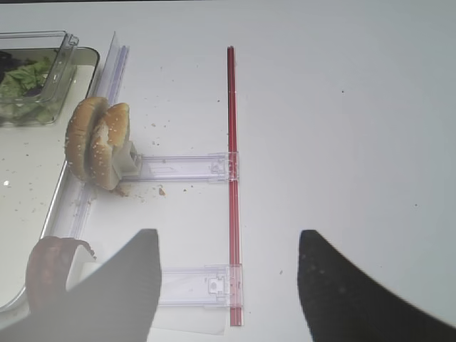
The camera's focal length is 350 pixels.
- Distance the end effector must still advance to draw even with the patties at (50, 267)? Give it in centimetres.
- About 13 centimeters, forward only.
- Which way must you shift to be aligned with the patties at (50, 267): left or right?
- Going by the photo, left.
